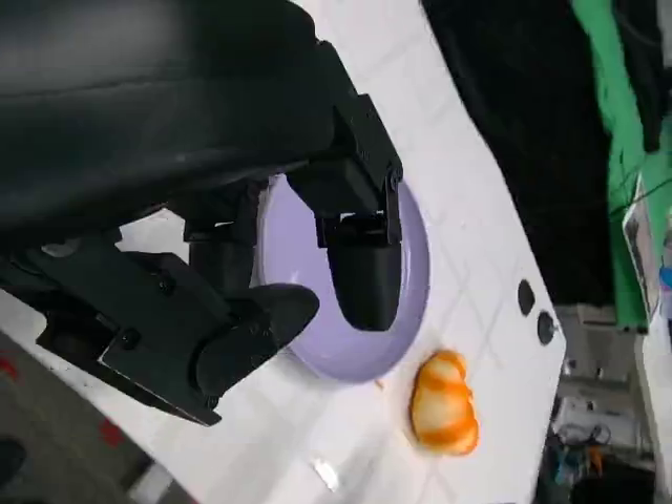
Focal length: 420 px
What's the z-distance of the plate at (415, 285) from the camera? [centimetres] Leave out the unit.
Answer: 40.2
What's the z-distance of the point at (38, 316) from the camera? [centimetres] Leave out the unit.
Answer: 20.3
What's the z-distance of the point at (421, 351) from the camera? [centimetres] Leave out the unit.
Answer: 42.7
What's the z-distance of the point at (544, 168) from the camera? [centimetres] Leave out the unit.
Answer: 80.2
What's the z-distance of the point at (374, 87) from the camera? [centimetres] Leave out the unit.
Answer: 41.2
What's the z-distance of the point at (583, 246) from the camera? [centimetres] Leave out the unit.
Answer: 83.8
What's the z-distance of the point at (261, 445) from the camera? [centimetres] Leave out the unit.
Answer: 28.5
